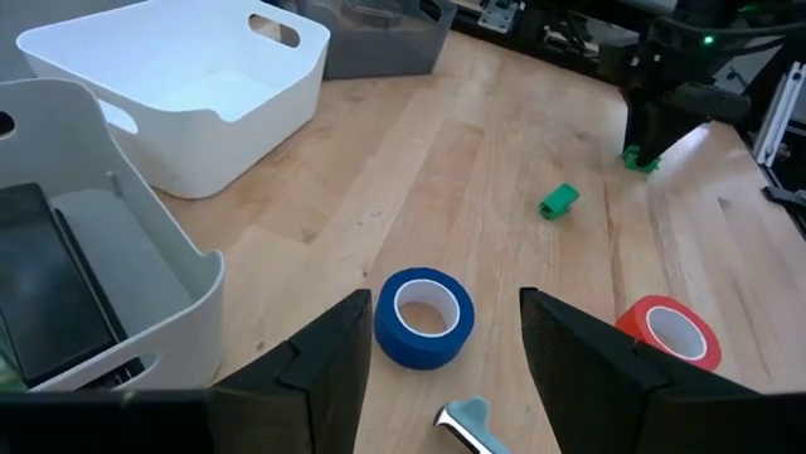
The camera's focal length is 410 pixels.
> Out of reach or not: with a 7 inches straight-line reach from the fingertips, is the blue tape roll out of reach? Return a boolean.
False
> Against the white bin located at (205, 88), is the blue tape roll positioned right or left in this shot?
Right.
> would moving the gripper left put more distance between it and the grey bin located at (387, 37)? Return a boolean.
False
